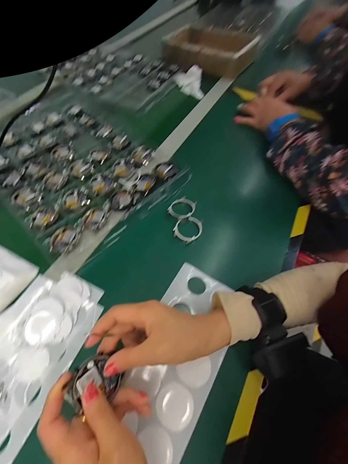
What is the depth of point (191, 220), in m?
0.360
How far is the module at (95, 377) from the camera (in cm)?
20.0
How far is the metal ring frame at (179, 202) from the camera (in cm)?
38.2
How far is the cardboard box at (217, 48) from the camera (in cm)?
65.9
